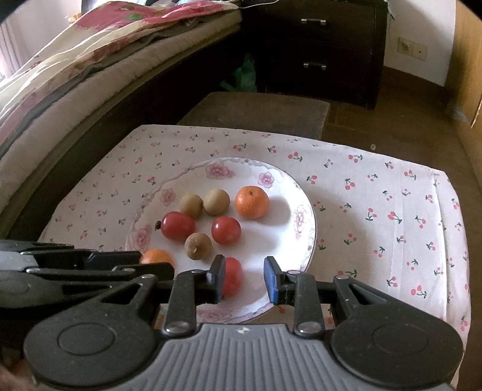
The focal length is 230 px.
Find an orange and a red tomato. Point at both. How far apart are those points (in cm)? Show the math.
Orange: pixel (251, 201), depth ≈ 21.7 cm
Red tomato: pixel (225, 228), depth ≈ 20.9 cm
Offset across the image ≈ 3.6 cm
Depth offset = 21.7 − 20.9 = 0.8 cm
Distance = √(offset across the image² + depth offset²) = √(3.6² + 0.8²) = 3.7 cm
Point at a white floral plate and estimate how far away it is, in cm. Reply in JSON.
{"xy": [285, 234], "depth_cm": 21.3}
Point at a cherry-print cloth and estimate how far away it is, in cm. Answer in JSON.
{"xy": [389, 216], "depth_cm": 21.3}
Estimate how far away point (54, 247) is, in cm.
13.2
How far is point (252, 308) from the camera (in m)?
0.160
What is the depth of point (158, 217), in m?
0.241
